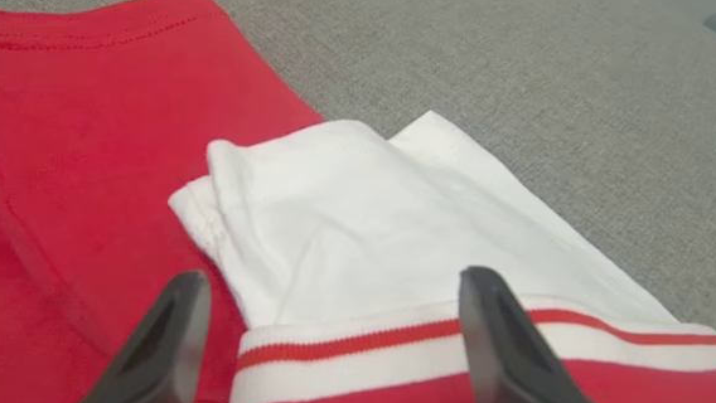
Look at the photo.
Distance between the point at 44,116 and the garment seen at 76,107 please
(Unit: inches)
They're about 0.4 inches apart.
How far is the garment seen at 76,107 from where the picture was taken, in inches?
7.9 inches, roughly.
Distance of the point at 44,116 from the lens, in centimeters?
Somewhere near 19.4 centimeters.
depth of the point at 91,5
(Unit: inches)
Maybe 10.0 inches.
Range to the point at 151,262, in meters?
I'd estimate 0.159 meters.
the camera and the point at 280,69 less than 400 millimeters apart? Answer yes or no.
Yes.
